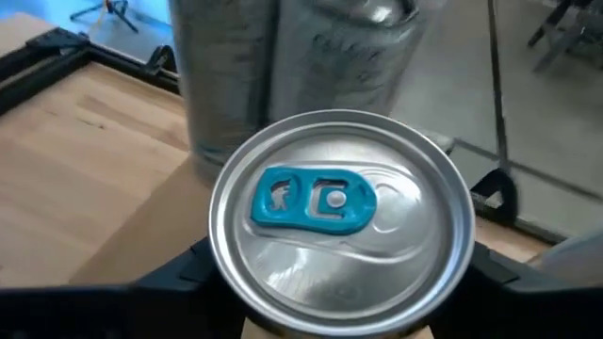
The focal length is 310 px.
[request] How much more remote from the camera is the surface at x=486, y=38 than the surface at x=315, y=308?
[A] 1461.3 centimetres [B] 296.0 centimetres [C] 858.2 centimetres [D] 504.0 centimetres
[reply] [B]
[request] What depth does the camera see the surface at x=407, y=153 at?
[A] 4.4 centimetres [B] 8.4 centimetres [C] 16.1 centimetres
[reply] [B]
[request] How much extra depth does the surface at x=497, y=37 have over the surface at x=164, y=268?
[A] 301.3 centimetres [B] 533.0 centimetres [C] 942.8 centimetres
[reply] [A]
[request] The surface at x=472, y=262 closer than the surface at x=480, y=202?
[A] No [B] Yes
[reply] [B]
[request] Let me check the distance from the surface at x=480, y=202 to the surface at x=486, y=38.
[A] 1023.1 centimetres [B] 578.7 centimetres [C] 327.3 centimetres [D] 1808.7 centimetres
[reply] [C]
